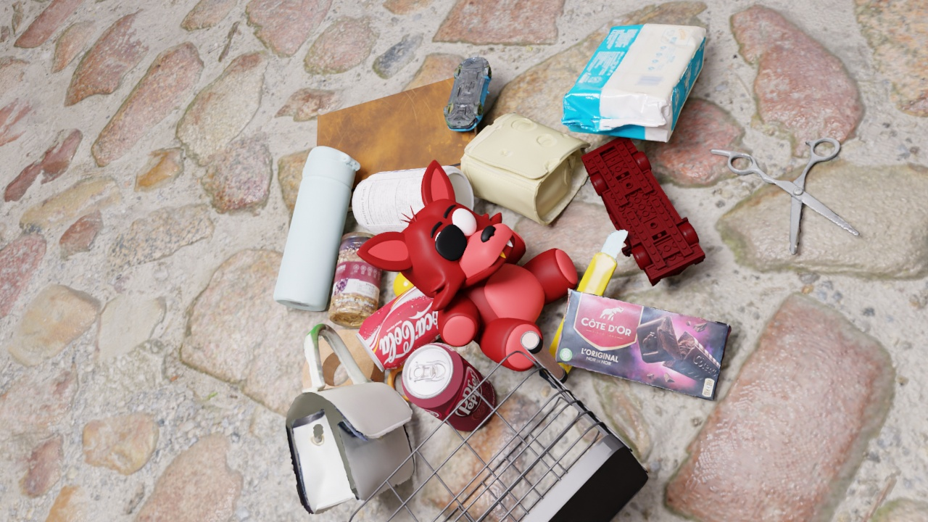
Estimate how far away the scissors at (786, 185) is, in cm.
68.3
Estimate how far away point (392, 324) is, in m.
0.699
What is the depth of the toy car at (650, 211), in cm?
70.0
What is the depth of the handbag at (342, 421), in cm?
65.2
